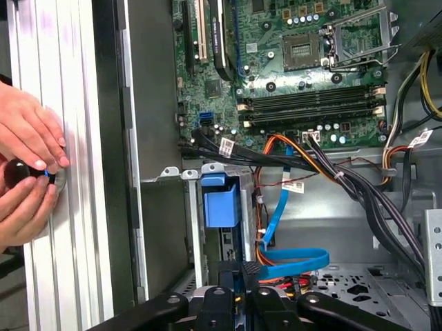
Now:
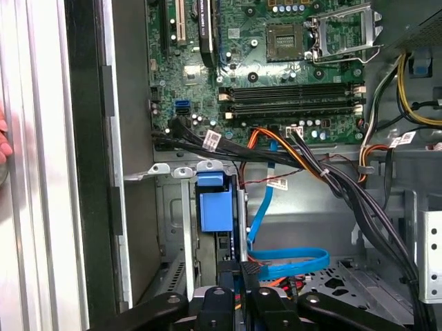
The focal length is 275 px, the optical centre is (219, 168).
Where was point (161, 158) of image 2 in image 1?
[189, 166]
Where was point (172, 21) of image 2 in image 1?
[195, 42]
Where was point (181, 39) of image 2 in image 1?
[203, 58]
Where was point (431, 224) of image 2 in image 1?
[433, 222]
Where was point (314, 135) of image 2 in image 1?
[333, 139]
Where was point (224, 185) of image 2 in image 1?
[227, 185]
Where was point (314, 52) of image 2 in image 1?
[331, 57]
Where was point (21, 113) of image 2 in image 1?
[76, 131]
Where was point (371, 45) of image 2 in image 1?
[388, 46]
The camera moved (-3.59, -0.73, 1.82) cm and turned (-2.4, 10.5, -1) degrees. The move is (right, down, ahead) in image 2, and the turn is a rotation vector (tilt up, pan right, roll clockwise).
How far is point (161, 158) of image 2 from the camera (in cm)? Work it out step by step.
Match in image 1: (189, 166)
Lens distortion: small
Corrected for the turn = (189, 166) rotated by (2.4, -10.5, 1) degrees = (136, 153)
Parallax in x = 136 − 161 = -25 px
Pixels from centre = 136 − 219 = -83 px
Depth = (focal length × move right − pixels from centre × move ahead) ÷ parallax = (275 × (-3.59) − (-83) × 1.82) ÷ (-25) = (-987.25 − (-151.06)) ÷ (-25) = -836.19 ÷ (-25) = 33.4 cm
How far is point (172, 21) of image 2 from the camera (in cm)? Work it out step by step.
Match in image 1: (195, 42)
Lens distortion: small
Corrected for the turn = (195, 42) rotated by (2.4, -10.5, 1) degrees = (144, 22)
Parallax in x = 144 − 172 = -28 px
Pixels from centre = 144 − 219 = -75 px
Depth = (focal length × move right − pixels from centre × move ahead) ÷ parallax = (275 × (-3.59) − (-75) × 1.82) ÷ (-28) = (-987.25 − (-136.5)) ÷ (-28) = -850.75 ÷ (-28) = 30.4 cm
